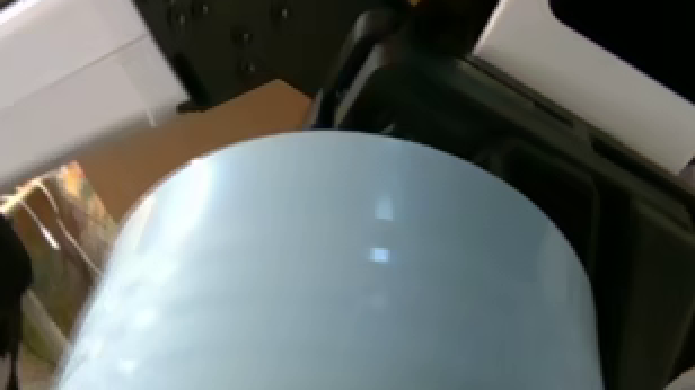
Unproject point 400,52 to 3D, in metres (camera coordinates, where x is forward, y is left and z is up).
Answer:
(0.131, -0.009, 0.024)

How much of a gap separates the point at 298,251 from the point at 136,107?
0.180 m

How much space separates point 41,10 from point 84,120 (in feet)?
0.122

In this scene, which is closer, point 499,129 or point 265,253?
point 265,253

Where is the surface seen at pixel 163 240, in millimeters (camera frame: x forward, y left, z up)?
(85, 21, -5)

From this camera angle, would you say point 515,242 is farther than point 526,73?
No

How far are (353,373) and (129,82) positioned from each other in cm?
19.2

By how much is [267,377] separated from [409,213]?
1.05 inches

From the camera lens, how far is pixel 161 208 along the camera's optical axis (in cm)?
9.1

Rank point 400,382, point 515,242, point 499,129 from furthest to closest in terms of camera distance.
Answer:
1. point 499,129
2. point 515,242
3. point 400,382

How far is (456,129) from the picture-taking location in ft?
0.424

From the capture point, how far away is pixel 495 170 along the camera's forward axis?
0.121m

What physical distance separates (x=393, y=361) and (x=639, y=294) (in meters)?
0.068

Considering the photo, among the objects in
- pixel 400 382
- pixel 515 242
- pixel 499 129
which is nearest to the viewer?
pixel 400 382

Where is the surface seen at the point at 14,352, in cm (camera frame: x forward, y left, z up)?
(39.6, 18.5, -8.8)

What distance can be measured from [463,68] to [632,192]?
0.038m

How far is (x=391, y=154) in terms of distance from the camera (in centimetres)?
8.9

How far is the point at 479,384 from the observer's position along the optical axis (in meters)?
0.071

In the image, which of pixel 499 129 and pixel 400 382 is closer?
pixel 400 382

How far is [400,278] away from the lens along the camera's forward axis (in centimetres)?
7.6

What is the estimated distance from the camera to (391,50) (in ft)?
0.434

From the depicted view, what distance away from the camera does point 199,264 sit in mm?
78

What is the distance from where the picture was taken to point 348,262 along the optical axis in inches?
2.97
